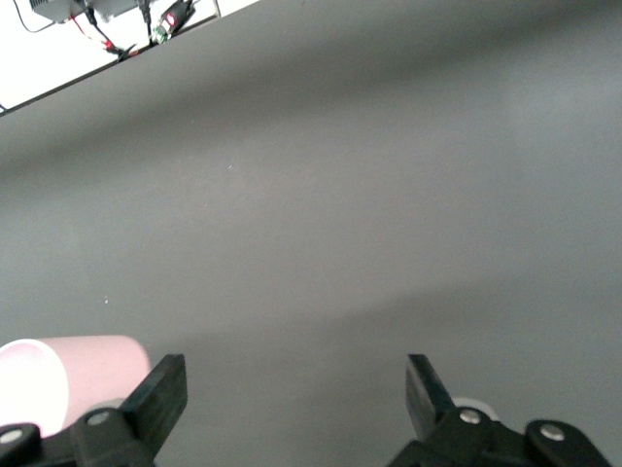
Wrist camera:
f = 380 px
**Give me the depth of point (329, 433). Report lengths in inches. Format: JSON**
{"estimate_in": 25.9}

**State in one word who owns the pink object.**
Unknown

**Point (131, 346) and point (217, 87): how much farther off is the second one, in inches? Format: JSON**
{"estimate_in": 13.8}

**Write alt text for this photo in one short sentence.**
A black robot gripper hovers over a gray surface with a pink cup at the left and cables in the top corner.

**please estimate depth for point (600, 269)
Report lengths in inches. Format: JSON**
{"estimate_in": 20.6}

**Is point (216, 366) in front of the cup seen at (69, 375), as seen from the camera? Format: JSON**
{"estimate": false}

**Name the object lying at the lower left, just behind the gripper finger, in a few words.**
A pink cup on its side

